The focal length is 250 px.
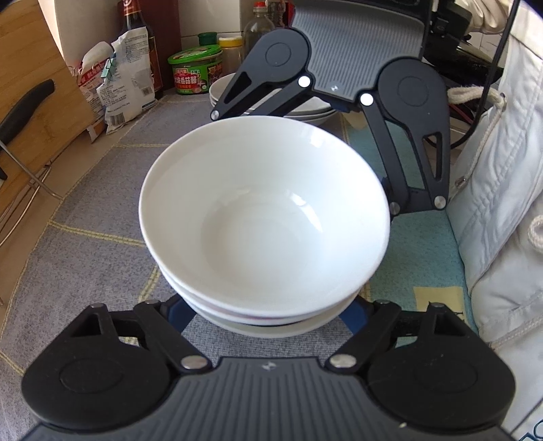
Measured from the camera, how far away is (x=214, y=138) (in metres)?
0.123

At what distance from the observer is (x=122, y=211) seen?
0.709ft

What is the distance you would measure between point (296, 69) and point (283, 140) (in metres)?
0.050

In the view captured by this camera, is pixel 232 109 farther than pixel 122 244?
No

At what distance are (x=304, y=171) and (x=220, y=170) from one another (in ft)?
0.149

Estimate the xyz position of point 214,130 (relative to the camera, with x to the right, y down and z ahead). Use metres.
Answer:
(-0.028, -0.050, 0.121)

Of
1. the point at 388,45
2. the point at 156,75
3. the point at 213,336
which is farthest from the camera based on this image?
the point at 156,75

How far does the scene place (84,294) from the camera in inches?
6.19

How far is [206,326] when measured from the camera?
0.497 ft

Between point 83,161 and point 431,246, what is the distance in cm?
43.4

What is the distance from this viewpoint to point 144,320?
79 mm

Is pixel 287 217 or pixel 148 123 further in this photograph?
pixel 148 123

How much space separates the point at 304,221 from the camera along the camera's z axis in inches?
5.49

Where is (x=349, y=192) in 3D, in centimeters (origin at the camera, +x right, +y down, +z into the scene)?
(4.0, -1.8, 12.1)

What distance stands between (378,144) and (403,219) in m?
0.122

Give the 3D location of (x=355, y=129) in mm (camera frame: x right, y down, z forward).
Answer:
(121, -138, 320)

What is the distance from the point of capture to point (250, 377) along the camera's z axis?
5.2 cm

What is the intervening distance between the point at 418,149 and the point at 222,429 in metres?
0.142

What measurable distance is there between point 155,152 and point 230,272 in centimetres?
22.6

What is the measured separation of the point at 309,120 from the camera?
284 mm

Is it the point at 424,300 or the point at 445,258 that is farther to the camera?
the point at 445,258

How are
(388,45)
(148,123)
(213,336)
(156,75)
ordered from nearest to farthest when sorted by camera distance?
(388,45) → (213,336) → (148,123) → (156,75)

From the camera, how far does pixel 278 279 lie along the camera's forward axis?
12.5 cm
